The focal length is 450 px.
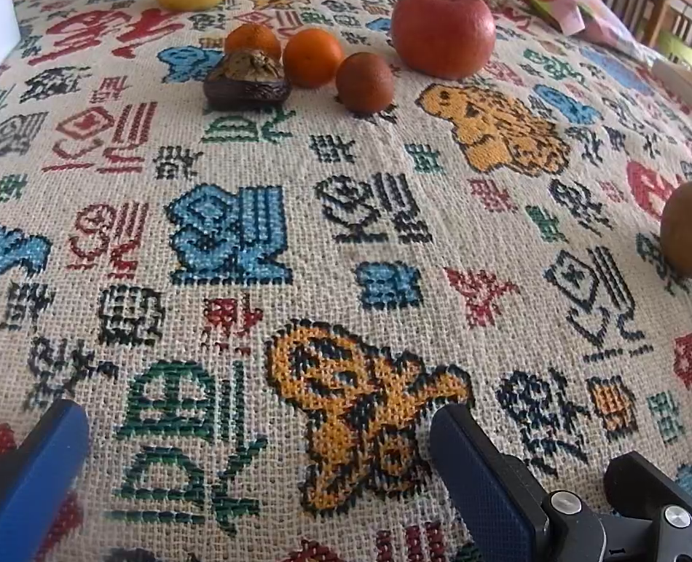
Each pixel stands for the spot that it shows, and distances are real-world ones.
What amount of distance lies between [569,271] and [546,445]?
77 millimetres

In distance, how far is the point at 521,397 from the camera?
13.0 centimetres

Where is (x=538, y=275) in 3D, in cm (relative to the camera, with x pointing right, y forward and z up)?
(7.5, 16.3, 0.2)

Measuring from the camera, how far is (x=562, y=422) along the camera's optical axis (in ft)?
0.414

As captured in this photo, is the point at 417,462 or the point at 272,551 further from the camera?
the point at 417,462

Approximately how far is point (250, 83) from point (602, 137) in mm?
217

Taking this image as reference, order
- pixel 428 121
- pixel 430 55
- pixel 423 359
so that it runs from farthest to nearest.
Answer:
1. pixel 430 55
2. pixel 428 121
3. pixel 423 359

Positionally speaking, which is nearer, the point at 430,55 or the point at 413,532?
the point at 413,532

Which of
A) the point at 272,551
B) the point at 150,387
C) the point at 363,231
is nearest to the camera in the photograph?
the point at 272,551

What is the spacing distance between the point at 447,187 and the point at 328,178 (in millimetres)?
52

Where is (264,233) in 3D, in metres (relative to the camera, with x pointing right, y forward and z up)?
(-0.028, 0.154, 0.017)

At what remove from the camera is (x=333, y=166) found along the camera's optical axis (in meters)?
0.184

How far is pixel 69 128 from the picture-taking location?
7.08 inches

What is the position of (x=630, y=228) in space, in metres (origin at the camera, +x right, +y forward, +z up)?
(0.150, 0.199, 0.026)

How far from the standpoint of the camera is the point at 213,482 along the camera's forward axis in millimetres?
99

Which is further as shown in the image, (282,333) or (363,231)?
(363,231)

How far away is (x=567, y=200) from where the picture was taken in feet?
0.662

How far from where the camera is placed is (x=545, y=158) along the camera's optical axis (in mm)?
222

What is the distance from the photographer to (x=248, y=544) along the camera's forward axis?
0.299 feet

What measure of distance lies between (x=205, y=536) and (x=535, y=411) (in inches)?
3.97

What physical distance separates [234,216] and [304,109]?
0.085 m

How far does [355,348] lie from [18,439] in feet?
0.329

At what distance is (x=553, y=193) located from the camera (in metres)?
0.202
